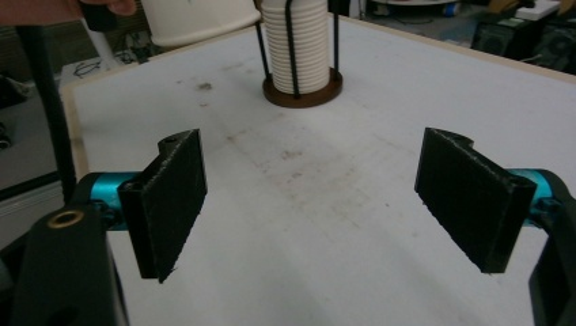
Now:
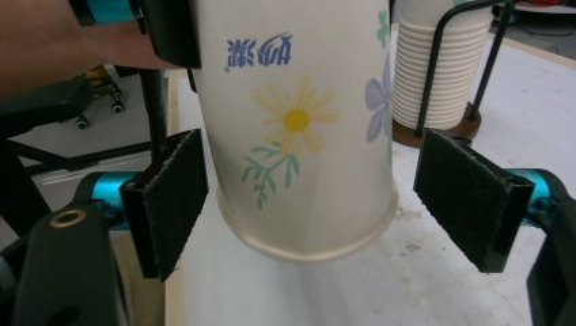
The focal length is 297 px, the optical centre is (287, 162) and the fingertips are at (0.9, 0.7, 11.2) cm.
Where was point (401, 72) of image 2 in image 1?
[271, 48]
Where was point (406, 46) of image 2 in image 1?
[270, 26]
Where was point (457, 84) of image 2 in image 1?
[314, 52]
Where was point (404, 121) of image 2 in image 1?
[282, 88]
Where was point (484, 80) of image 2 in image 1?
[336, 48]
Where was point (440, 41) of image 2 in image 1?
[291, 18]
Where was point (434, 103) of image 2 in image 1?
[300, 69]
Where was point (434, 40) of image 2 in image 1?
[286, 17]
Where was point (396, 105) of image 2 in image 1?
[274, 76]
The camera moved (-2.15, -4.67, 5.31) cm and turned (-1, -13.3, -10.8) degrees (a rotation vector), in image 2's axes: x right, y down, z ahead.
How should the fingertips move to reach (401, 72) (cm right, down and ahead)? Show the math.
Same point in image 1: (271, 48)
Lens distortion: small
With the camera's turn undone = (271, 48) rotated by (1, 13.3, 10.8) degrees = (363, 45)
Disparity in x = 363 - 401 = -38 px
Pixels from centre = 363 - 287 = 76 px
Depth = (focal length * move right - pixels from centre * move ahead) / disparity = (297 * (-2.15) - 76 * 5.31) / (-38) = (-638.55 - 403.56) / (-38) = -1042.11 / (-38) = 27.4 cm
Right of the camera = (x - centre x) * depth / focal length = (401 - 287) * 27.4 / 297 = 10.5 cm
Down from the camera = (y - centre y) * depth / focal length = (72 - 162) * 27.4 / 297 = -8.3 cm
Offset = (right, down, depth) - fingertips = (10.5, -8.3, 27.4) - (0.9, 0.7, 11.2) = (9.6, -9.0, 16.2) cm
If I closed now, would that point be between the fingertips? no
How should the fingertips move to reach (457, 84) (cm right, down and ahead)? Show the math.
Same point in image 1: (314, 52)
Lens distortion: small
With the camera's turn undone = (314, 52) rotated by (1, 13.3, 10.8) degrees = (409, 54)
Disparity in x = 409 - 457 = -48 px
Pixels from centre = 409 - 287 = 122 px
Depth = (focal length * move right - pixels from centre * move ahead) / disparity = (297 * (-2.15) - 122 * 5.31) / (-48) = (-638.55 - 647.82) / (-48) = -1286.37 / (-48) = 26.8 cm
Right of the camera = (x - centre x) * depth / focal length = (457 - 287) * 26.8 / 297 = 15.3 cm
Down from the camera = (y - centre y) * depth / focal length = (84 - 162) * 26.8 / 297 = -7.0 cm
Offset = (right, down, depth) - fingertips = (15.3, -7.0, 26.8) - (0.9, 0.7, 11.2) = (14.4, -7.7, 15.6) cm
If I closed now, would that point be between the fingertips? no
